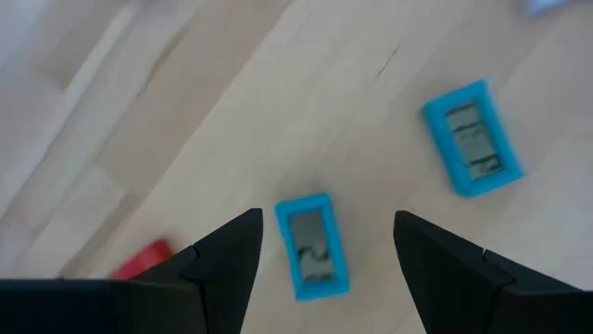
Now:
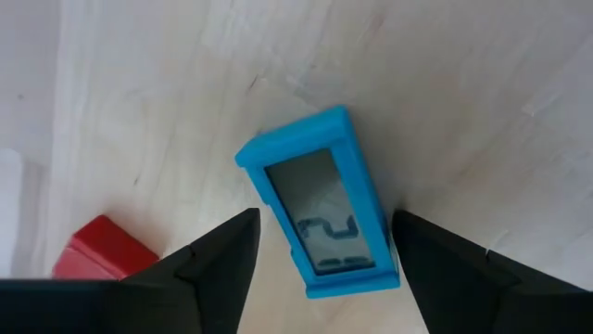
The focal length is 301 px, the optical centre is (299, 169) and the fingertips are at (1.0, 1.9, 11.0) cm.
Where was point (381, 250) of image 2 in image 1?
[340, 269]
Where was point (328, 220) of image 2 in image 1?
[314, 249]
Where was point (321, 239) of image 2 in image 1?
[308, 261]
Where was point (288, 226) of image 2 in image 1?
[292, 252]
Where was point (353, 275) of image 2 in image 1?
[325, 282]
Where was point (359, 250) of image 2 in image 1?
[328, 269]
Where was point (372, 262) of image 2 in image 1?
[335, 276]
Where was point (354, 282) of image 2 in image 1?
[323, 289]
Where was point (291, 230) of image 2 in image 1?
[293, 255]
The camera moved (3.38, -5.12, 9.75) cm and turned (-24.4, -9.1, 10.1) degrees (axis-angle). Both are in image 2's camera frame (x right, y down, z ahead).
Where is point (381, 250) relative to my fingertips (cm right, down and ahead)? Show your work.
In image 1: (340, 269)
Lens distortion: small
Without the rotation = (340, 269) rotated by (24.4, 9.1, -10.1) degrees = (394, 126)
Shift in y = 126 - 250 = -124 px
Pixels from centre = 126 - 169 = -43 px
Depth = (focal length * move down - pixels from centre * move ahead) / shift = (301 * (-5.12) - (-43) * 9.75) / (-124) = (-1541.12 - (-419.25)) / (-124) = -1121.87 / (-124) = 9.0 cm
Right of the camera = (x - centre x) * depth / focal length = (381 - 299) * 9.0 / 301 = 2.5 cm
Down from the camera = (y - centre y) * depth / focal length = (250 - 169) * 9.0 / 301 = 2.4 cm
From the fingertips = (right, down, depth) - fingertips = (2.5, 2.4, 9.0) - (1.0, 1.9, 11.0) = (1.5, 0.5, -2.0) cm
Is that point where the fingertips would close? yes
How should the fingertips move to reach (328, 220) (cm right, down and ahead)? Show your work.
In image 1: (314, 249)
Lens distortion: small
Without the rotation = (314, 249) rotated by (24.4, 9.1, -10.1) degrees = (365, 111)
Shift in y = 111 - 220 = -109 px
Pixels from centre = 111 - 169 = -58 px
Depth = (focal length * move down - pixels from centre * move ahead) / shift = (301 * (-5.12) - (-58) * 9.75) / (-109) = (-1541.12 - (-565.5)) / (-109) = -975.62 / (-109) = 9.0 cm
Right of the camera = (x - centre x) * depth / focal length = (328 - 299) * 9.0 / 301 = 0.9 cm
Down from the camera = (y - centre y) * depth / focal length = (220 - 169) * 9.0 / 301 = 1.5 cm
From the fingertips = (right, down, depth) - fingertips = (0.9, 1.5, 9.0) - (1.0, 1.9, 11.0) = (-0.1, -0.4, -2.0) cm
Is that point where the fingertips would close? maybe
